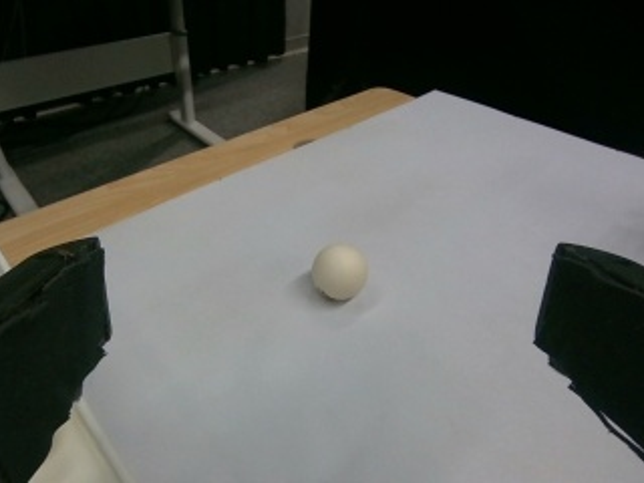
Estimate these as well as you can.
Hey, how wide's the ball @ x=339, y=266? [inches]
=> about 1.5 inches
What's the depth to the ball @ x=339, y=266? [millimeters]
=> about 301 millimeters
